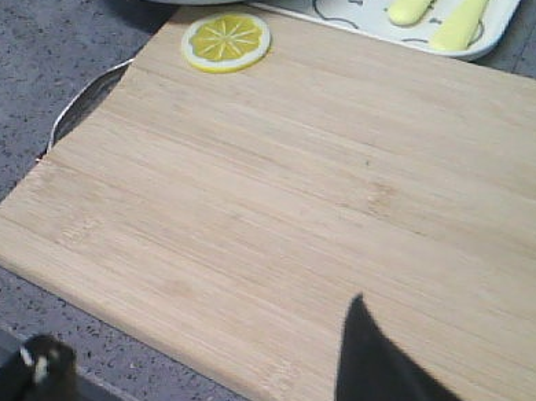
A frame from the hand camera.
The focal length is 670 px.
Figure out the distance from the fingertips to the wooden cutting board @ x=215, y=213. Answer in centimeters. 24.3
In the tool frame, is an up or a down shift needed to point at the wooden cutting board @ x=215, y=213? down
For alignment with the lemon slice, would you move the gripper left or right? right
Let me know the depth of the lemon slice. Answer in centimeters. 43.8
